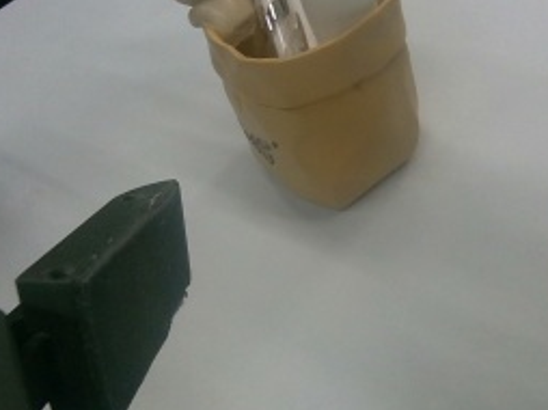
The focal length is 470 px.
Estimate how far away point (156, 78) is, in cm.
30.1
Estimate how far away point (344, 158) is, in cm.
17.6
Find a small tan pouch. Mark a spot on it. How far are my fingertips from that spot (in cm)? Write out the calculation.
Where the fingertips would meet: at (379, 234), depth ≈ 11.2 cm
Small tan pouch: at (322, 102), depth ≈ 15.6 cm
Forward = object depth - fingertip depth = 15.6 - 11.2 = 4.4 cm
Right of the fingertips ≈ -1.5 cm
Down from the fingertips ≈ -4.1 cm
Straight-line distance = √(forward² + right² + down²) = √(4.4² + (-1.5)² + (-4.1)²) = 6.2 cm
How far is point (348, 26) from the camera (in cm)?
14.8
